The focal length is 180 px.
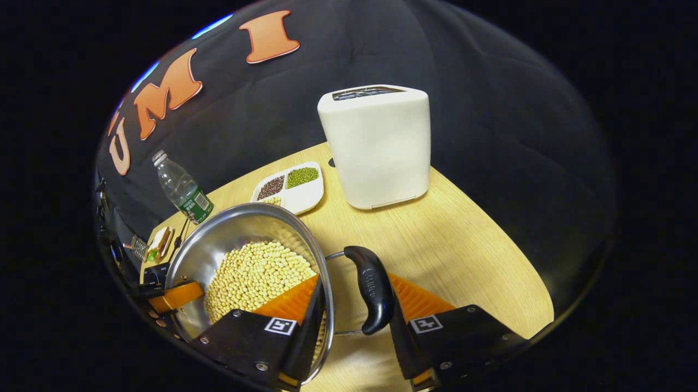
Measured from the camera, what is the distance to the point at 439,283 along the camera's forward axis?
143 millimetres

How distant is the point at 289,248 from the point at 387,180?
153 mm

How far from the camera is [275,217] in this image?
0.618 ft

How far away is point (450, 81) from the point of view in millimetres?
426

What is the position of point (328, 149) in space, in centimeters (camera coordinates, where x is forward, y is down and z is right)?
(45.5, -14.0, -5.6)

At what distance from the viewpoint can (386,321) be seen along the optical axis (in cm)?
8.5

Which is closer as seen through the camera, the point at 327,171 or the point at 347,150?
the point at 347,150

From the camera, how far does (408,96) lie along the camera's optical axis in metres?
0.142

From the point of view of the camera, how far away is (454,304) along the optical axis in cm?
11.8

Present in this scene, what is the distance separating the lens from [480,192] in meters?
0.579

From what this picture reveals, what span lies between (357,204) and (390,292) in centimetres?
14.5

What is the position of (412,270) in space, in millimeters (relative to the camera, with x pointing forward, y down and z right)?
(164, 89, 68)

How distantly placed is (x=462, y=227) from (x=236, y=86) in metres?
0.669

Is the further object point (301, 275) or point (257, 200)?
point (257, 200)

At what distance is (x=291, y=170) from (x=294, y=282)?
0.937ft

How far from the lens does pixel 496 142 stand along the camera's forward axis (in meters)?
0.415

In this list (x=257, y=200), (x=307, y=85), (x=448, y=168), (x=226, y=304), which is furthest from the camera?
(x=448, y=168)

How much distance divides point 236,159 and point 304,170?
1.110 ft

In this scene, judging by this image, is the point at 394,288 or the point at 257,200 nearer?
the point at 394,288

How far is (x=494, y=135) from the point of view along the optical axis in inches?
16.02

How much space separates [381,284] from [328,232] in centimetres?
14.0

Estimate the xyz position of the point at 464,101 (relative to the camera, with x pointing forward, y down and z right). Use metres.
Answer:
(0.433, -0.384, 0.405)

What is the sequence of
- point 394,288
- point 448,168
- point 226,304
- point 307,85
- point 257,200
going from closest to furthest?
point 394,288 → point 226,304 → point 257,200 → point 307,85 → point 448,168
